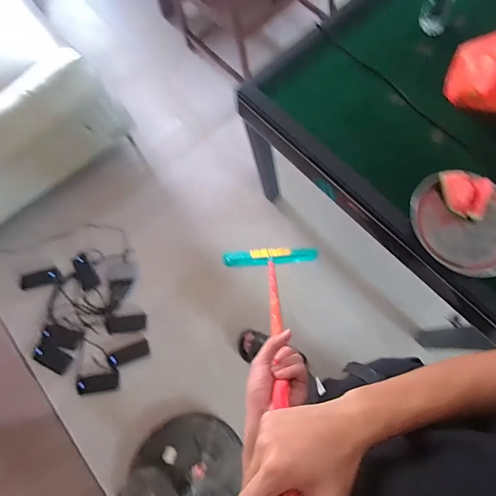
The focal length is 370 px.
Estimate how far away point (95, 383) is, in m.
1.415
